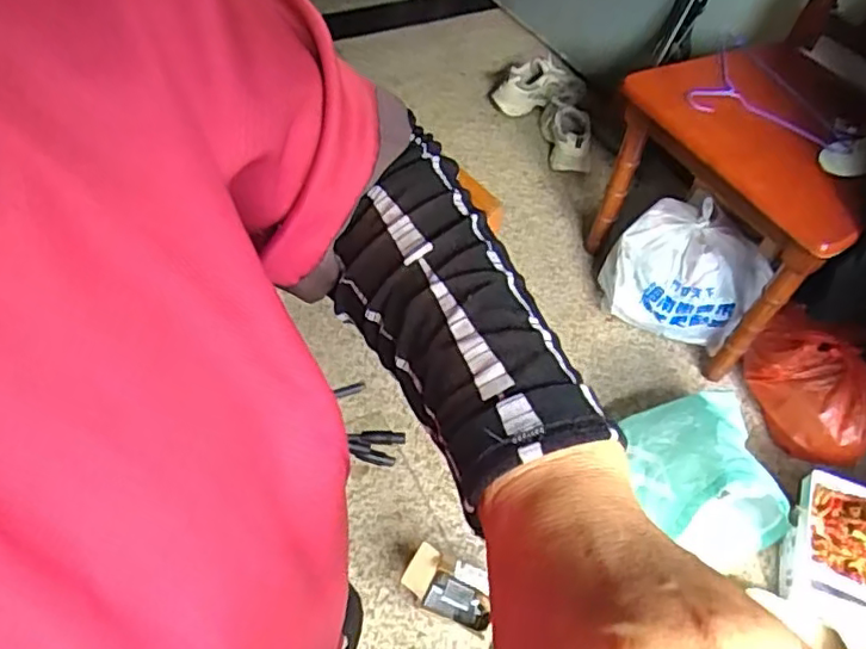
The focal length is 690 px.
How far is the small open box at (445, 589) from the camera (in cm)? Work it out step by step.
Edge pixels: (400, 577), (490, 622)
Physical span ~ 15.3 cm
Span in pixels = sqrt((490 - 400)**2 + (622 - 577)**2) = 101 px
Depth = focal length * physical span / span in pixels = 690 * 15.3 / 101 = 104.5 cm
